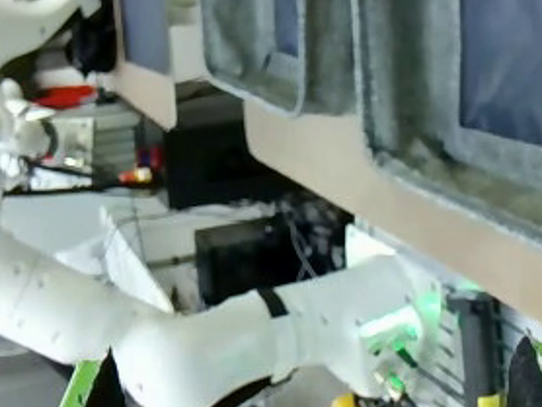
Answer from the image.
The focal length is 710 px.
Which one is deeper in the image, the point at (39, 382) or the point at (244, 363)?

The point at (39, 382).

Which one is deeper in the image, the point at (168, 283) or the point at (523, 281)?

The point at (168, 283).

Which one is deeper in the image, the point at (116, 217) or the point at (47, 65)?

The point at (47, 65).

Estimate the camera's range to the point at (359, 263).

~0.99 metres.

